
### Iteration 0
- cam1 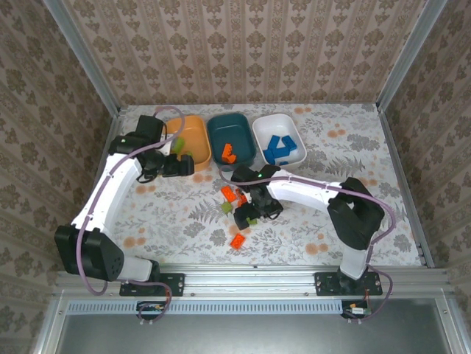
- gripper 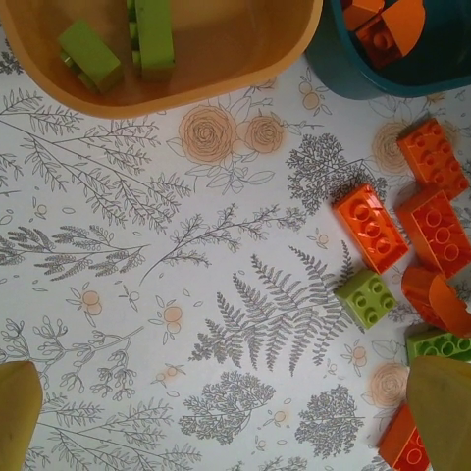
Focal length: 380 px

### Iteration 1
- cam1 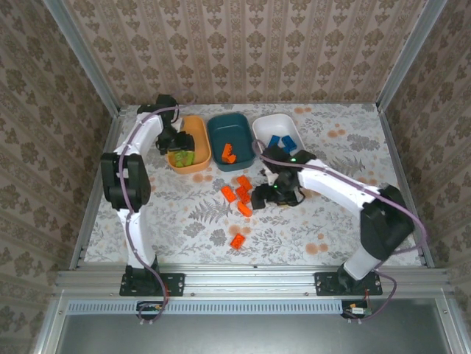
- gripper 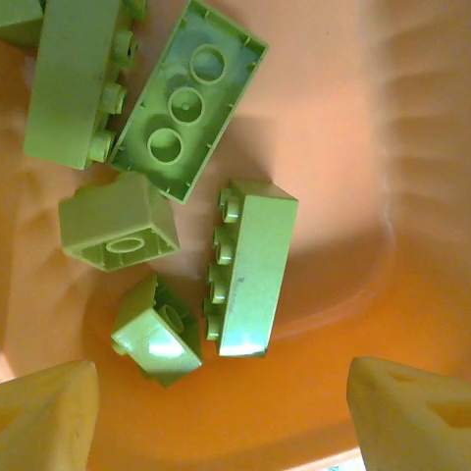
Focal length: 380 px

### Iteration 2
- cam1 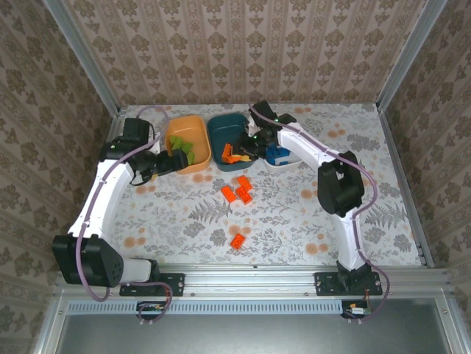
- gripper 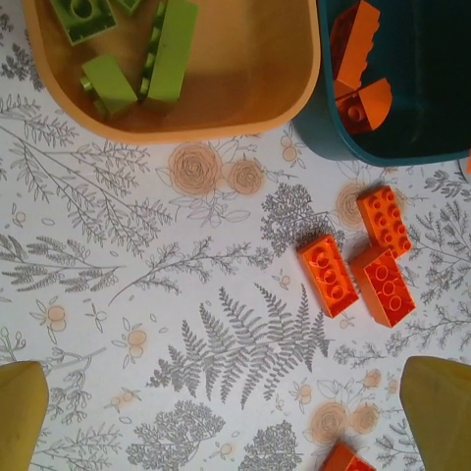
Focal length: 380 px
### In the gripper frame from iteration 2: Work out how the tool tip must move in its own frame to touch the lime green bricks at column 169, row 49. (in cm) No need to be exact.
Left by 3 cm, up by 7 cm and forward by 19 cm

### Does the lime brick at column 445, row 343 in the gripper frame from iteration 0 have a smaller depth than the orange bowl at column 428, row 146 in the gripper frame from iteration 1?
No

